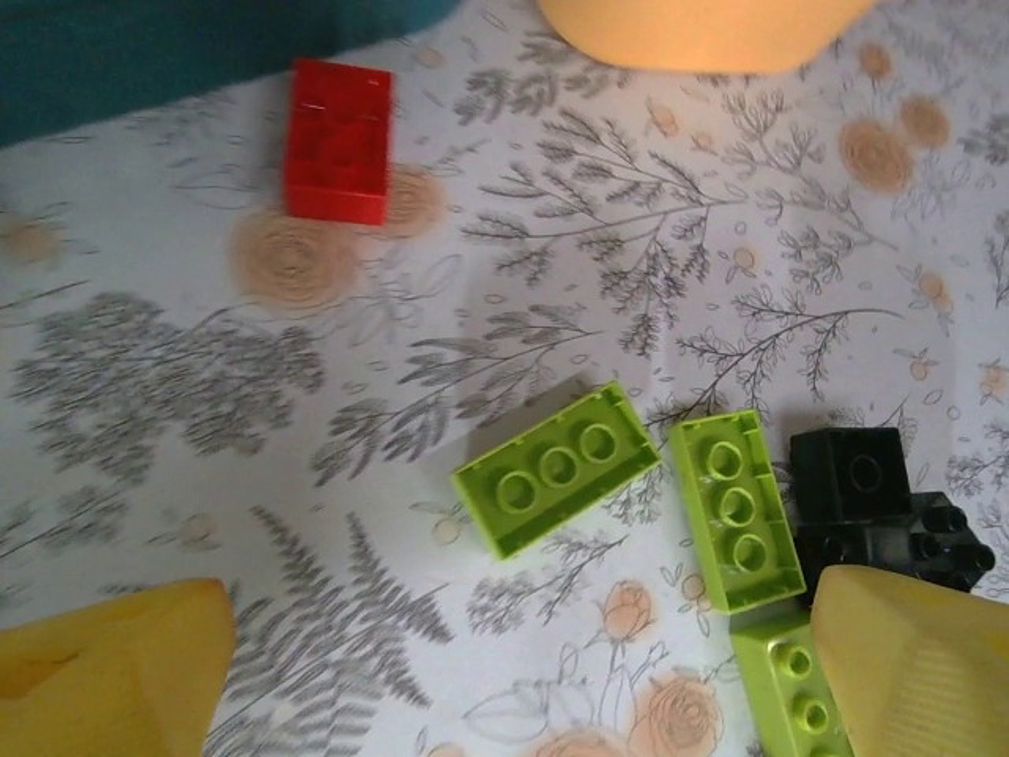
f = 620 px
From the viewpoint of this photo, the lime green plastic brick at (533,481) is 19 cm away.
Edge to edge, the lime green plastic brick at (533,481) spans 3 cm.
